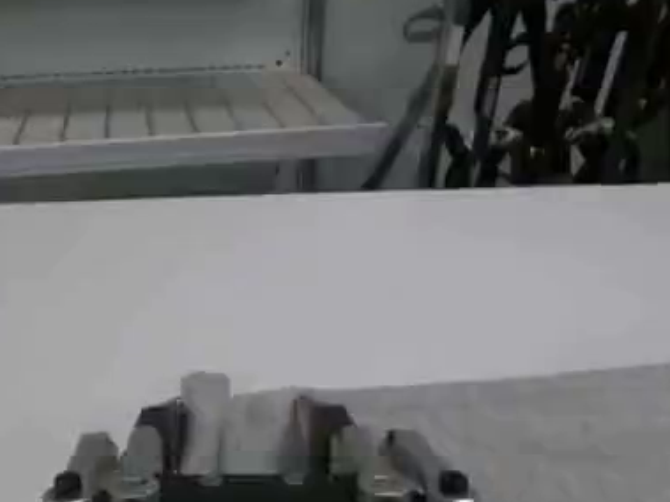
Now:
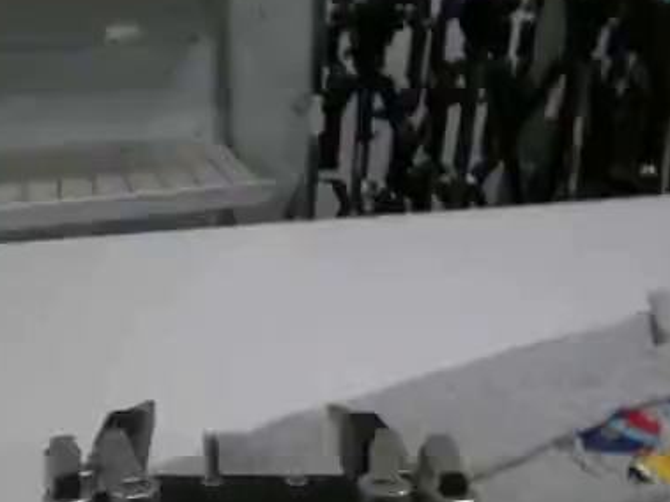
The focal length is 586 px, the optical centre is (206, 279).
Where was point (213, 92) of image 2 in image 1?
[302, 9]
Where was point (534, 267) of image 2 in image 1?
out of view
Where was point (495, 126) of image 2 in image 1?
[668, 61]
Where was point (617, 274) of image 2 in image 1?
out of view
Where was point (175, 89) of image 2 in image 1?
[256, 4]
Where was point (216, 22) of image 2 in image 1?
out of view
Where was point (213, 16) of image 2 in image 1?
out of view
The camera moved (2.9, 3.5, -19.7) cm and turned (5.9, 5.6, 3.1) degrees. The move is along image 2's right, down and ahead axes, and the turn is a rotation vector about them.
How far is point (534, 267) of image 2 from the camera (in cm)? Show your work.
Match in image 1: out of view, so can't triangulate
Depth by eye ≈ 52.8 cm
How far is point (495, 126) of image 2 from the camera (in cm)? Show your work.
Match in image 1: (668, 61)
Lens distortion: small
Without the rotation = (668, 61) rotated by (-5.9, -5.6, -3.1) degrees = (559, 119)
Disparity in x = 559 - 495 = 64 px
Pixels from centre = 559 - 206 = 353 px
Depth = (focal length × move right - pixels from centre × move ahead) / disparity = (586 × 2.9 - 353 × (-19.7)) / 64 = (1699.4 - (-6954.1)) / 64 = 8653.5 / 64 = 135.2 cm
